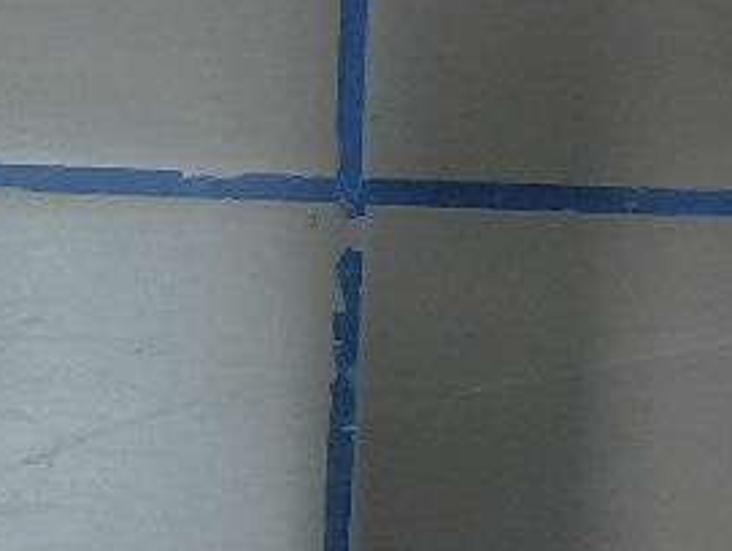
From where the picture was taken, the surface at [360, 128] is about 18.4 in away.
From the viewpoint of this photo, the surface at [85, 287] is 18.5 in away.
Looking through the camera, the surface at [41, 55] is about 17.9 in away.
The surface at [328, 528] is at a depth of 19.3 in.
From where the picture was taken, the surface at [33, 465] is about 18.8 in away.
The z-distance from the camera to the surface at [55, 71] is 18.0 in.
